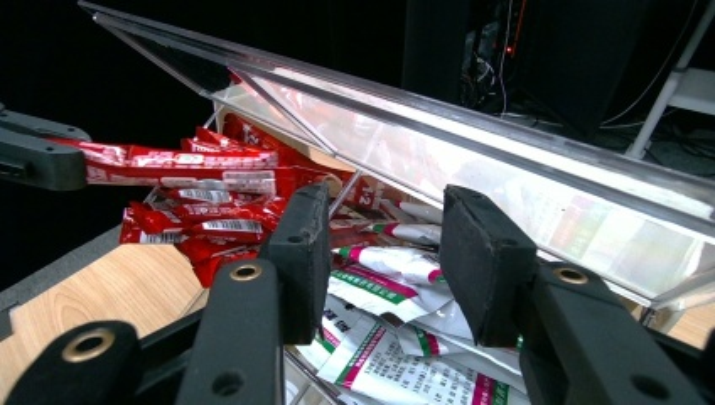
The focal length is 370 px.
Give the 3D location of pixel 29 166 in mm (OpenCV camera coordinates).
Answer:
(-152, -17, 169)

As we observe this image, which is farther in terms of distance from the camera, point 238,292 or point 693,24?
point 693,24

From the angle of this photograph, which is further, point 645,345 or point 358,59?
point 358,59

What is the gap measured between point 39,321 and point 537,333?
0.552 meters

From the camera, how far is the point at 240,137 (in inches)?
10.00

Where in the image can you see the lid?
(471, 159)

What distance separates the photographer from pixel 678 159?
1.545m

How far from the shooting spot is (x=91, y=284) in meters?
0.460

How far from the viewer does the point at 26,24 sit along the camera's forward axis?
2.289ft

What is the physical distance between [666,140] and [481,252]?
2109mm

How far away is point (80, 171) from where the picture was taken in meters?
0.175

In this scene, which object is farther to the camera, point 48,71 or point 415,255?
point 48,71

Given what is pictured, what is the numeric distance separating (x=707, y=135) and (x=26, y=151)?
90.01 inches

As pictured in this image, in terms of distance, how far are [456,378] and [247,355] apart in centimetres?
12.3

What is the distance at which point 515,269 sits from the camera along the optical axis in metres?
0.071

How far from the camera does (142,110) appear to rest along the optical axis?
0.916 meters

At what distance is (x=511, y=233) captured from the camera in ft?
0.241

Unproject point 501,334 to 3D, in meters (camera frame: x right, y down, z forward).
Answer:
(0.031, 0.028, 0.077)
